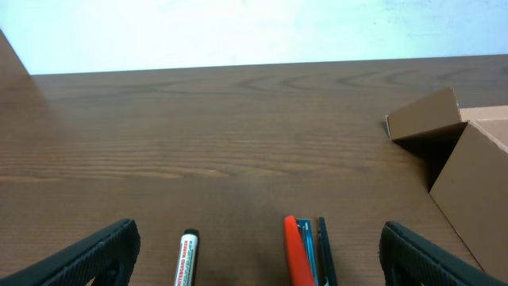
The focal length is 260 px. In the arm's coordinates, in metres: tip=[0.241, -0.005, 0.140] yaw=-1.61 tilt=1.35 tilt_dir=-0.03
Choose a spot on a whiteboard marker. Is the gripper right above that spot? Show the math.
Whiteboard marker: at (189, 241)
Spot straight below the gripper: below the image
Error right in the image ≈ -0.069 m
Error up in the image ≈ 0.078 m
Image right, in the arm's axes = (cos(yaw), sin(yaw)) = (cos(-1.61), sin(-1.61)) = (-0.039, -0.999)
Image up, in the arm's axes = (-sin(yaw), cos(yaw)) = (0.999, -0.039)
Move = error right × image right + error up × image up = -0.069 × (-0.039, -0.999) + 0.078 × (0.999, -0.039) = (0.081, 0.066) m
Goal = tip + move = (0.241, -0.005) + (0.081, 0.066) = (0.322, 0.061) m
Distance to move = √(0.081² + 0.066²) = 0.104 m
Lined up (within 0.02 m)? 0.104 ≥ 0.02, so no
